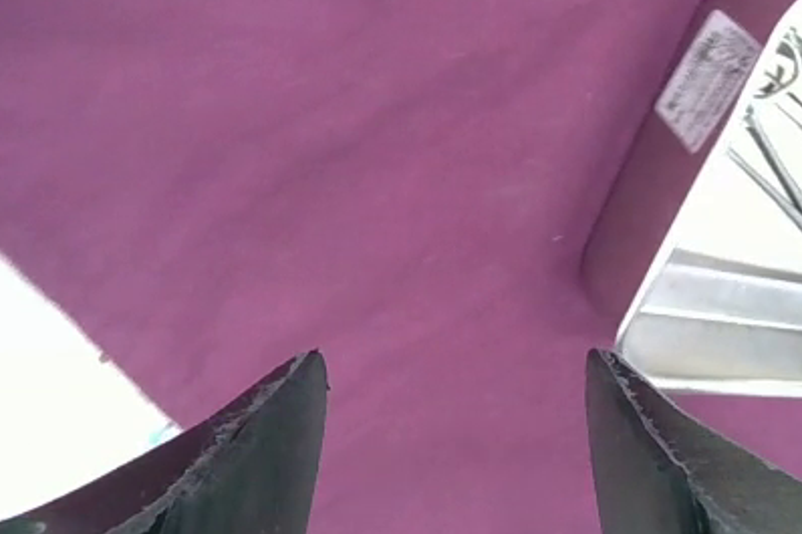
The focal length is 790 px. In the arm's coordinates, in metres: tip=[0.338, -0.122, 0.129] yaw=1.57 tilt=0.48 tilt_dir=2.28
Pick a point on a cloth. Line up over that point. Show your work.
Cloth: pixel (279, 41)
Going straight down, the gripper lands at: (334, 132)
Offset right in the picture ≈ -0.013 m
Offset up in the picture ≈ 0.030 m
Picture right, in the arm's axes = (cos(yaw), sin(yaw)) = (cos(1.57), sin(1.57)) = (0.001, 1.000)
Picture up, in the arm's axes = (-sin(yaw), cos(yaw)) = (-1.000, 0.001)
Move = offset right × picture right + offset up × picture up = -0.013 × (0.001, 1.000) + 0.030 × (-1.000, 0.001) = (-0.030, -0.013) m
Target = tip + move = (0.338, -0.122) + (-0.030, -0.013) = (0.308, -0.135) m
Length of the move = √((-0.030)² + (-0.013)²) = 0.033 m
Already lined up (within 0.02 m)? 0.033 ≥ 0.02, so no
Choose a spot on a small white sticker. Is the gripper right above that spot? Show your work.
Small white sticker: pixel (704, 83)
Going straight down, the gripper lands at: (334, 132)
Offset right in the picture ≈ 0.117 m
Offset up in the picture ≈ 0.008 m
Picture right, in the arm's axes = (cos(yaw), sin(yaw)) = (cos(1.57), sin(1.57)) = (0.001, 1.000)
Picture up, in the arm's axes = (-sin(yaw), cos(yaw)) = (-1.000, 0.001)
Move = offset right × picture right + offset up × picture up = 0.117 × (0.001, 1.000) + 0.008 × (-1.000, 0.001) = (-0.008, 0.117) m
Target = tip + move = (0.338, -0.122) + (-0.008, 0.117) = (0.330, -0.005) m
Length of the move = √((-0.008)² + 0.117²) = 0.117 m
Lined up (within 0.02 m)? 0.117 ≥ 0.02, so no
